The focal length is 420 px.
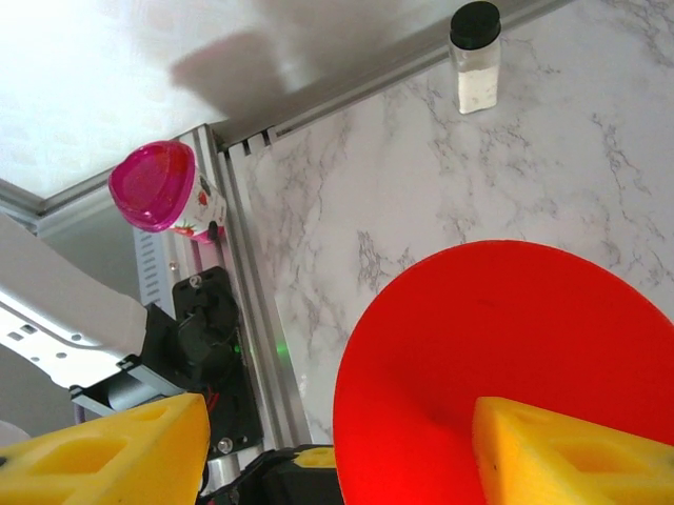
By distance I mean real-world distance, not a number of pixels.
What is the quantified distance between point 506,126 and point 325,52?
0.242 m

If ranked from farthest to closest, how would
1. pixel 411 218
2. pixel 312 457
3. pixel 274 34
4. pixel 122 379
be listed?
pixel 274 34
pixel 411 218
pixel 122 379
pixel 312 457

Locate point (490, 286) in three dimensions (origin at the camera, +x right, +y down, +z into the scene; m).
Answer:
(0.040, 0.008, 0.108)

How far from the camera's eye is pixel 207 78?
0.500m

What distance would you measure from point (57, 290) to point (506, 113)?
438 mm

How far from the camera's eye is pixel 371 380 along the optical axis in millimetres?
108

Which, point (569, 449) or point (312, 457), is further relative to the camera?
point (312, 457)

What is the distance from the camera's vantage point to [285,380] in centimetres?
42.4

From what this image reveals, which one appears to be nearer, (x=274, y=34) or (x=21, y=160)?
(x=274, y=34)

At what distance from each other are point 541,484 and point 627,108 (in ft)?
1.521

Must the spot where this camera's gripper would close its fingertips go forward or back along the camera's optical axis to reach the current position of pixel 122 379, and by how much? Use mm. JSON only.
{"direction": "forward", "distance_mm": 207}

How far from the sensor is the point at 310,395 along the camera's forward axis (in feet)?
1.338

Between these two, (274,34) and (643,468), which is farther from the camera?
(274,34)

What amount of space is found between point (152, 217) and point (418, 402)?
1.196ft

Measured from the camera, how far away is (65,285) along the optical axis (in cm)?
26.8

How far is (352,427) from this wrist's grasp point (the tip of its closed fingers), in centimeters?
1.5

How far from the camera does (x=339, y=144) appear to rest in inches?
19.36

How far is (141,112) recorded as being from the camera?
1.696 ft

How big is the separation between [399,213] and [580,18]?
0.970ft

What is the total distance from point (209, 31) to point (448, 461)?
48.4 cm

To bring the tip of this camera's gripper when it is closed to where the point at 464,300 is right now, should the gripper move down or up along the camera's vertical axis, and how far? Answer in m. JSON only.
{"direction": "up", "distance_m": 0.024}

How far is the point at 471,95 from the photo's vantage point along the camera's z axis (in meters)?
0.425

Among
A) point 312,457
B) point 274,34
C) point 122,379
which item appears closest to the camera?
point 312,457

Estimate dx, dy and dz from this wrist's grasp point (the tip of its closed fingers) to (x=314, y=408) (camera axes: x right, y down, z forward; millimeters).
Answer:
(-22, 113, 309)

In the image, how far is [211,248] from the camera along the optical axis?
497 millimetres

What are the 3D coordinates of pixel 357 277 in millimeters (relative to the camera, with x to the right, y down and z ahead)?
(22, 22, 432)

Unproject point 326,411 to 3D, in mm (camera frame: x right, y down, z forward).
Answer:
(-9, 150, 398)
